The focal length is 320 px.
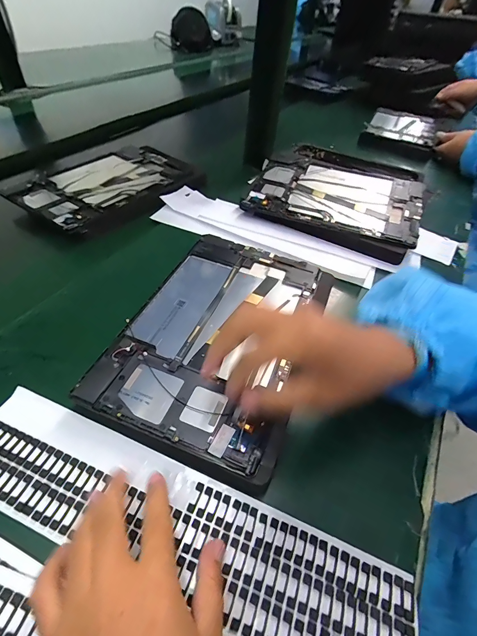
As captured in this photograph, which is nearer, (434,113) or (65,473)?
(65,473)

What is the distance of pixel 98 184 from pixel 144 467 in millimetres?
415

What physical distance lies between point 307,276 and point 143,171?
1.136 feet

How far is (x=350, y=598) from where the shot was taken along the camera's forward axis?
19.4cm

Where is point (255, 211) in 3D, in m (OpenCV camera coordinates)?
(0.025, -0.154, 0.460)

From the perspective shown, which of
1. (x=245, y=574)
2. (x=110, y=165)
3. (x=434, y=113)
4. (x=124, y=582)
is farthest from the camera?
(x=434, y=113)

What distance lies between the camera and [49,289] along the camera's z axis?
0.358m

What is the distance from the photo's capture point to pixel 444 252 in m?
0.451

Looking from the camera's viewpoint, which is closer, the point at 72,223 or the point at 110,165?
the point at 72,223

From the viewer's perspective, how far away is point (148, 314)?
29.9 cm

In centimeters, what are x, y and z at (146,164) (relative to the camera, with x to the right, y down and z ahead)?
(-15.6, -26.0, 53.9)

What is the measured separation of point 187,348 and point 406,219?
1.179 ft

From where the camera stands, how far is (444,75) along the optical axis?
3.458 feet

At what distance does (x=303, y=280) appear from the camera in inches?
13.70

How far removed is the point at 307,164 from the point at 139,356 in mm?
423

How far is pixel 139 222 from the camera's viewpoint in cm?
44.0

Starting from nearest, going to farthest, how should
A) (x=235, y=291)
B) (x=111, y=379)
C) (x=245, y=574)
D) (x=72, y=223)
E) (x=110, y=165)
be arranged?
(x=245, y=574) < (x=111, y=379) < (x=235, y=291) < (x=72, y=223) < (x=110, y=165)

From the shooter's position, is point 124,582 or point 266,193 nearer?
point 124,582

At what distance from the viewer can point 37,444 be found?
23.6 centimetres

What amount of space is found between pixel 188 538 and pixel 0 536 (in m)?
0.117

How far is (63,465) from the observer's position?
0.229 m

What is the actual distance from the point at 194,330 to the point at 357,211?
307 millimetres

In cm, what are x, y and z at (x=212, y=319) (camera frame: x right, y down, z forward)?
(-2.4, 0.2, 30.3)
